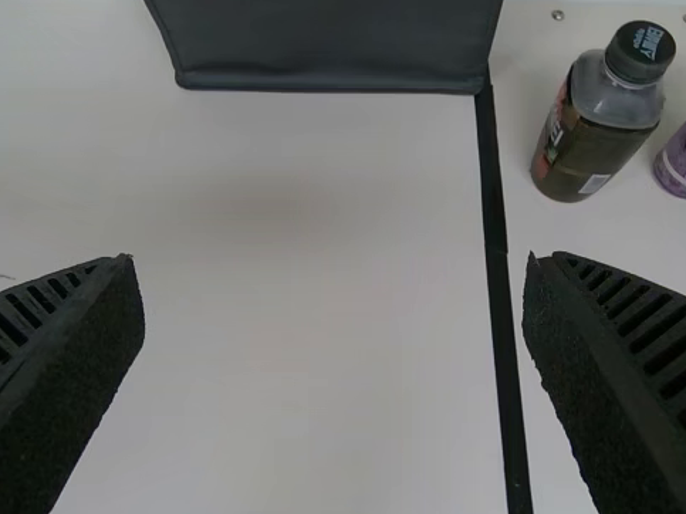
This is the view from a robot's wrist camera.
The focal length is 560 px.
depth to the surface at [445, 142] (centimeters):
51
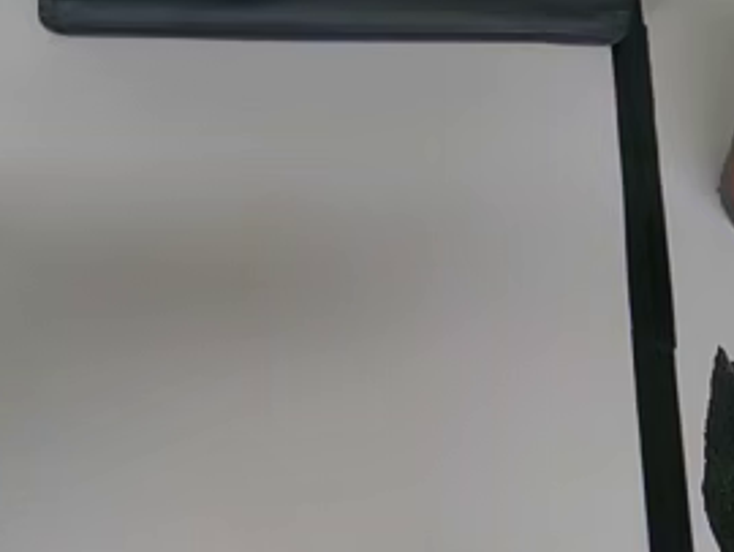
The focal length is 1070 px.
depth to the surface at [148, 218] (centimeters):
50
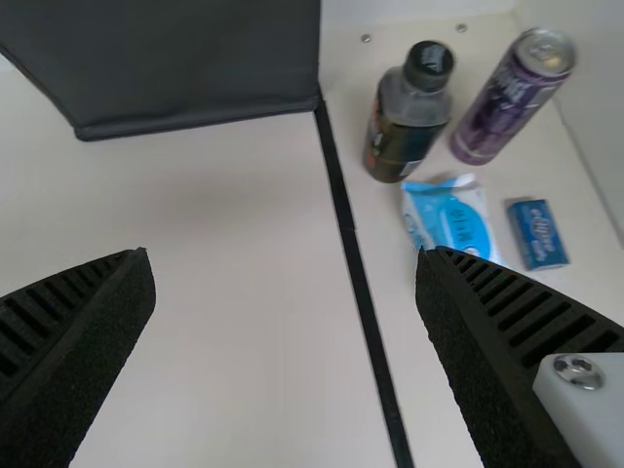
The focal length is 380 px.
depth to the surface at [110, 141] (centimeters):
46
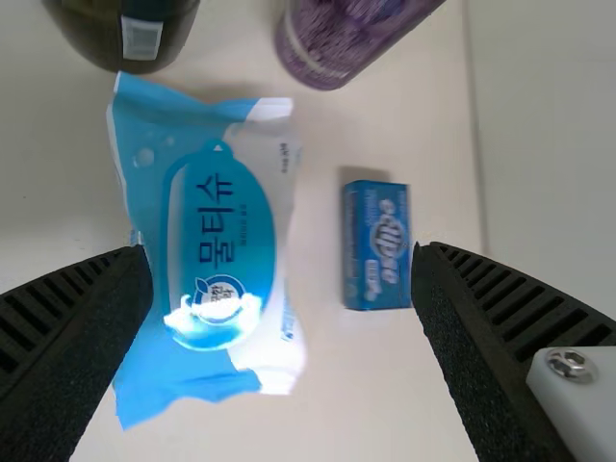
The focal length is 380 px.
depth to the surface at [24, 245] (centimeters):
17
